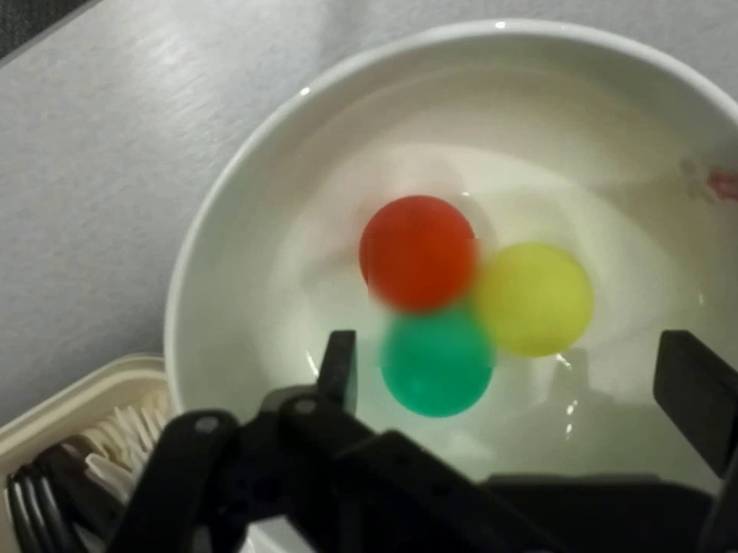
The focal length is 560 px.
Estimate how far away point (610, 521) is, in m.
0.087
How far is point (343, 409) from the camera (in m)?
0.117
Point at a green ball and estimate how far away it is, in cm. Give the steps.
Location: (439, 359)
Opposite edges: (382, 372), (493, 354)
Apparent size = √((493 - 382)² + (372 - 354)²) = 112 px
Real size ≈ 4.2 cm
Depth = focal length × real size / apparent size = 560 × 4.2 / 112 = 21.0 cm
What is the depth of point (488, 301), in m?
0.202
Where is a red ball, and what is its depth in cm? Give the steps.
Location: (418, 255)
Opposite edges: (359, 254), (476, 254)
Apparent size = 476 - 359 = 117 px
Real size ≈ 4.1 cm
Depth = focal length × real size / apparent size = 560 × 4.1 / 117 = 19.6 cm
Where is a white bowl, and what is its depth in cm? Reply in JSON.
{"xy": [535, 120], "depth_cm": 17.7}
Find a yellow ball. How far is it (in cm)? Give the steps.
Location: (531, 297)
Opposite edges: (494, 257), (573, 342)
Apparent size = √((573 - 494)² + (342 - 257)²) = 116 px
Real size ≈ 4.1 cm
Depth = focal length × real size / apparent size = 560 × 4.1 / 116 = 19.8 cm
